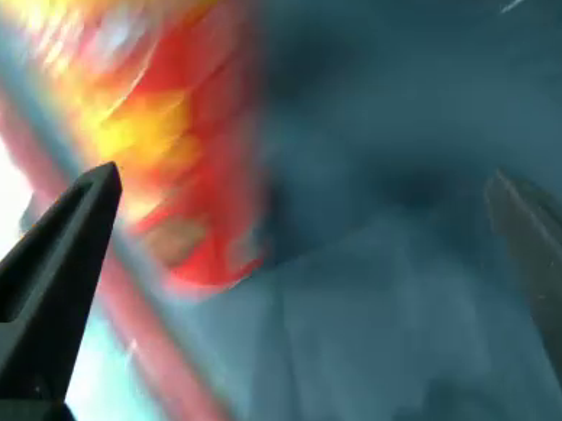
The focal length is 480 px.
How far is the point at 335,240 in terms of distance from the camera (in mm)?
277

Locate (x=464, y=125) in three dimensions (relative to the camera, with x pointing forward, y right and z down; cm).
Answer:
(32.8, 12.8, -6.0)

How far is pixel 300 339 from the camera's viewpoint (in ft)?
0.80

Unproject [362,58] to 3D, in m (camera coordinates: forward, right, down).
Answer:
(0.366, 0.064, -0.120)

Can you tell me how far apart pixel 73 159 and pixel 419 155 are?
0.746ft

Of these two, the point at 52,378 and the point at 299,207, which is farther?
the point at 299,207

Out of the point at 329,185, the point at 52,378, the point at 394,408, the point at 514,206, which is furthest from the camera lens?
the point at 329,185

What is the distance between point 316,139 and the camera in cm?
31.9

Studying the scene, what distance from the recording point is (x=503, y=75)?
1.122 ft

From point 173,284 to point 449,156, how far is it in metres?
0.20

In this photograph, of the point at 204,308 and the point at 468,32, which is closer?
the point at 204,308

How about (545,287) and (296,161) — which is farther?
(296,161)

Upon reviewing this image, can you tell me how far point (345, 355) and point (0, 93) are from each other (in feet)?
1.00

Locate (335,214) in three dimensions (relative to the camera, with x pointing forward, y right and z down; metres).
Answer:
(0.286, 0.033, 0.003)

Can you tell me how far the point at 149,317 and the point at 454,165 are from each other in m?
0.21

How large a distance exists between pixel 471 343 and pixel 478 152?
0.438 feet

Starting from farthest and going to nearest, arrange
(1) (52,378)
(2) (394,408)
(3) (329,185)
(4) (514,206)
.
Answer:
1. (3) (329,185)
2. (2) (394,408)
3. (4) (514,206)
4. (1) (52,378)

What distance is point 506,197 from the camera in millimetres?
110

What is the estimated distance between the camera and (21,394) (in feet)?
0.23

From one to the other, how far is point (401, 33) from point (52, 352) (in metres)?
0.37

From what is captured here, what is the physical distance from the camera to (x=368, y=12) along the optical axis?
0.40 metres

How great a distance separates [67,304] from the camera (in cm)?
8.8

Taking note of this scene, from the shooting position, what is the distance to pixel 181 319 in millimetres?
247
